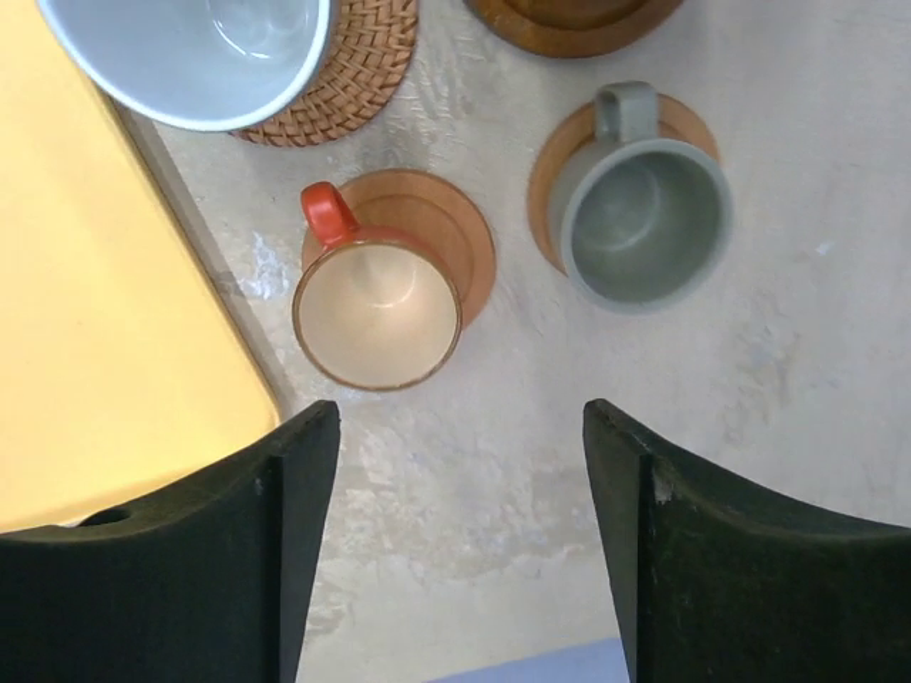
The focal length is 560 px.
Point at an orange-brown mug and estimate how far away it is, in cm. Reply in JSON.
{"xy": [377, 306], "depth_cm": 25.9}
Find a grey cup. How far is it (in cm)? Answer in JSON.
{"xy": [641, 209], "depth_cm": 25.2}
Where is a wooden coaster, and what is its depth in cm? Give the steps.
Pixel: (416, 202)
Endpoints: (377, 172), (492, 286)
Apparent size = √((492 - 377)² + (286 - 172)²) = 162 px
Actual size ≈ 7.5 cm
Distance = focal length · actual size / apparent size = 560 · 7.5 / 162 = 25.9 cm
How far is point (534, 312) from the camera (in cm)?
28.9
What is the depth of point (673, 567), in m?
0.086
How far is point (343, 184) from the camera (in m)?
0.250
